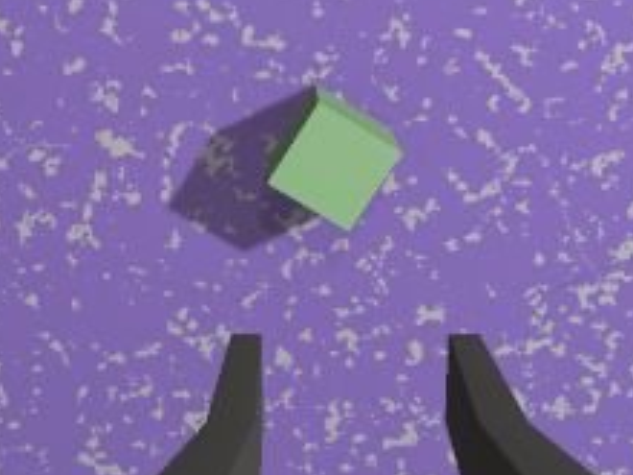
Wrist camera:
Tell me how far into the scene the block @ x=332, y=156 sits, measured from the camera. Give it in mm. 259
Measure the straight-line distance from the spot at x=565, y=441 to the block @ x=332, y=156. Give it in mm. 119
What's the depth to the spot at x=355, y=33 in mm? 273
Which is closer to where the photo was taken from, the spot at x=565, y=441 or the spot at x=530, y=4? spot at x=530, y=4
What depth would a depth sensor at the camera report for the spot at x=582, y=44 in mm? 277
How much is the distance from the spot at x=237, y=263 to the spot at x=404, y=254 in mm? 47
What is the depth value of the spot at x=237, y=263 in mm? 293
